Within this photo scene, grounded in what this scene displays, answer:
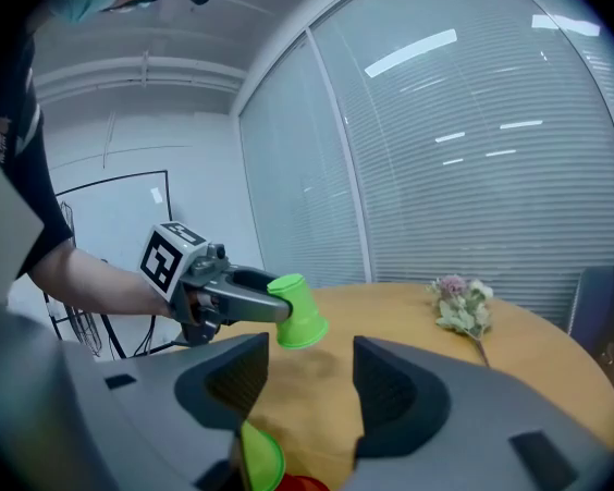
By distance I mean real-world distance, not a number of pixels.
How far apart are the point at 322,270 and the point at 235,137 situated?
165.2 cm

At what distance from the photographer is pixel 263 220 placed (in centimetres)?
137.9

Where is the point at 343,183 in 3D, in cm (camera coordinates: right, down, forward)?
(17.3, -29.9, 75.3)

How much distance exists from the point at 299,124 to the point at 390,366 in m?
1.14

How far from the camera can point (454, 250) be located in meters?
0.46

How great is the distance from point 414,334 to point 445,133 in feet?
2.11

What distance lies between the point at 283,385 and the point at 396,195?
2.294 ft

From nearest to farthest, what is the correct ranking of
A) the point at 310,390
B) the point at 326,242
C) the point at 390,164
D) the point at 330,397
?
the point at 330,397, the point at 310,390, the point at 390,164, the point at 326,242

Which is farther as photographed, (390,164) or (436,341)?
(390,164)

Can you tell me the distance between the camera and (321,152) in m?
0.81

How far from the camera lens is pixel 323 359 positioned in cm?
29.5

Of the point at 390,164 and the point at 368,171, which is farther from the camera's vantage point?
the point at 368,171

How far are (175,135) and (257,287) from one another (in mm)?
2049

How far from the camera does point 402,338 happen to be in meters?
0.30

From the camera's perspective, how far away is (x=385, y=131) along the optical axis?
21.91 inches

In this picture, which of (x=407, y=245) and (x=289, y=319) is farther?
(x=407, y=245)

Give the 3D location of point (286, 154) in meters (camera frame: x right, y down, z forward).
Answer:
(-0.135, -0.605, 1.011)

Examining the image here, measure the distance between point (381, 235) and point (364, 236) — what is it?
0.251ft

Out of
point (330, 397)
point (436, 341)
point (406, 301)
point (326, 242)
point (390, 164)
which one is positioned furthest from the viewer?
point (326, 242)

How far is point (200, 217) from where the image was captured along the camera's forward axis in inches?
53.77

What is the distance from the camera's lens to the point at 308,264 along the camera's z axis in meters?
1.05

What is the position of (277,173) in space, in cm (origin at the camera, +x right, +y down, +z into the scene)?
(-21.6, -51.8, 112.7)

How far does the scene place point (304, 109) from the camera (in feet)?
2.71
